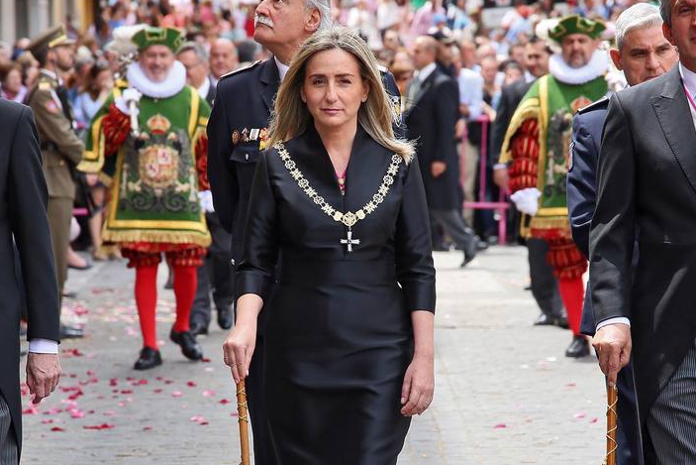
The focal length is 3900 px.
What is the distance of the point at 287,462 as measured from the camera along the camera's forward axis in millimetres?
10855

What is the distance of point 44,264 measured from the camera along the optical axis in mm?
11716

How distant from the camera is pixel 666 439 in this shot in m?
11.1

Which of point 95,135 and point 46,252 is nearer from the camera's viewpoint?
point 46,252

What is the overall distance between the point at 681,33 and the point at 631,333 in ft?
2.91

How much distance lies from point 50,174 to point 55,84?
394cm

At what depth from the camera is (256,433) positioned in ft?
44.5

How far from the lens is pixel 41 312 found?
1175 centimetres

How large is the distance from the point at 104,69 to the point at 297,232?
27.3m

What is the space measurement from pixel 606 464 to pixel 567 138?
13.5 m

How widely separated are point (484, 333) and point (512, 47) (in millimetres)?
21544

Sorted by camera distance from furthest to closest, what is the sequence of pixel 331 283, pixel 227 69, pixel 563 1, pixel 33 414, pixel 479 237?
1. pixel 563 1
2. pixel 479 237
3. pixel 227 69
4. pixel 33 414
5. pixel 331 283

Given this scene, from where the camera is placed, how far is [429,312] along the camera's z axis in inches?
437

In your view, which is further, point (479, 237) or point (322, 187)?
point (479, 237)

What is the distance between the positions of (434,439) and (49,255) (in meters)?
8.33

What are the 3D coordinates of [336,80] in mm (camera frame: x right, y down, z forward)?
(-34, -428, 11035)

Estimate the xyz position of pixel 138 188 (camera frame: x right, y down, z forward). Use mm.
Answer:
(-1359, -282, 25241)

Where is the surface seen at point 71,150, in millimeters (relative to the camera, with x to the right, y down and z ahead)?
(-1890, -562, 26683)

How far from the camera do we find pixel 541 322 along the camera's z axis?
1145 inches

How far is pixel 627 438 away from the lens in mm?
13726

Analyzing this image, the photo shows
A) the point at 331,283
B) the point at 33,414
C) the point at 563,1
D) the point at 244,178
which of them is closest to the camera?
the point at 331,283

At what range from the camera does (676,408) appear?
36.3 feet

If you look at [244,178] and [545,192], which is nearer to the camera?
[244,178]
